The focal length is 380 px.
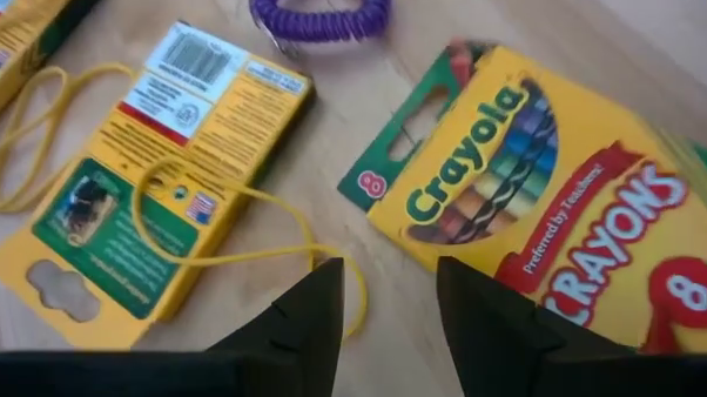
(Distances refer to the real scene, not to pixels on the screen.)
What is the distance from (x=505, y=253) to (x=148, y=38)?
170 mm

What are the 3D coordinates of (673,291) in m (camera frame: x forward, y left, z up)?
(0.094, -0.081, -0.024)

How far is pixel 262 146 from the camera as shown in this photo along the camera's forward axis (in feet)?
0.423

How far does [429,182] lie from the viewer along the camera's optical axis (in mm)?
115

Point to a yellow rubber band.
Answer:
(244, 219)

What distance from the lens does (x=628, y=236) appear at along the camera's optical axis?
99mm

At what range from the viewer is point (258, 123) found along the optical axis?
0.432 feet

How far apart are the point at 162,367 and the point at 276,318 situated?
34 millimetres

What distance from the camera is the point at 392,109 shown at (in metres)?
0.136

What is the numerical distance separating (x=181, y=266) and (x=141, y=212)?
26 mm

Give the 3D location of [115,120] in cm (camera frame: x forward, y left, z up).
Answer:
(14.4, 9.0, 2.9)

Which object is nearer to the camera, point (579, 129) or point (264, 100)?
point (579, 129)

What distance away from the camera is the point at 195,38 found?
5.84 inches

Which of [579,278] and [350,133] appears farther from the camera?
[350,133]

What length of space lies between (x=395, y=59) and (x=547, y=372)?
0.383 feet

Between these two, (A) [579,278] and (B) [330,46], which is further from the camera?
(B) [330,46]

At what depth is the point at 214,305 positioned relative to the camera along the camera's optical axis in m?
0.126

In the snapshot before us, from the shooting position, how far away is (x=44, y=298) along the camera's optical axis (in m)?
0.127
